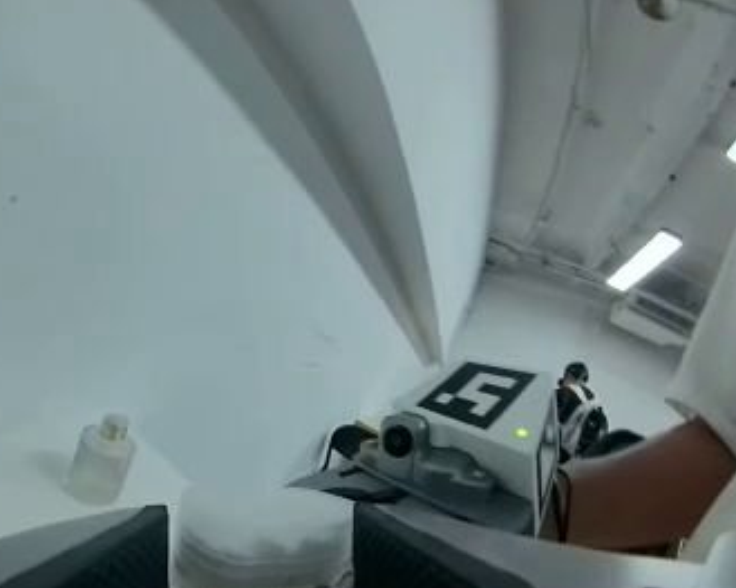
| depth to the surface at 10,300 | 23.6 centimeters |
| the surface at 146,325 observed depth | 43.6 centimeters |
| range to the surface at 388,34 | 55.1 centimeters |
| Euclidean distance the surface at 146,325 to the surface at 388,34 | 64.6 centimeters |
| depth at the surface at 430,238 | 126.2 centimeters |
